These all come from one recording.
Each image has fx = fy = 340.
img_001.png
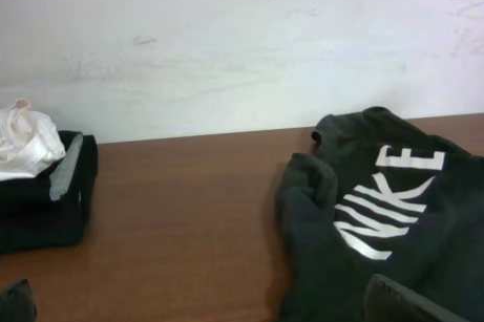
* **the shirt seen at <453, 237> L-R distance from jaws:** right 26.3 centimeters
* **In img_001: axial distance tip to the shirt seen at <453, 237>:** 21.8 centimeters
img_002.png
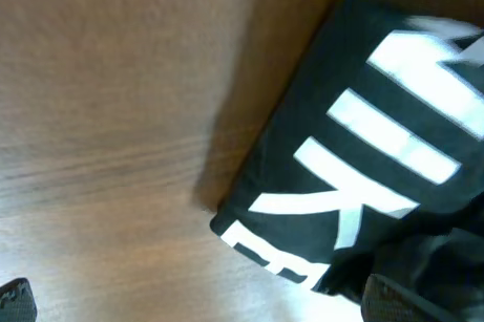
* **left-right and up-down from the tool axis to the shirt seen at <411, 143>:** right 10.6 centimeters; up 1.2 centimeters
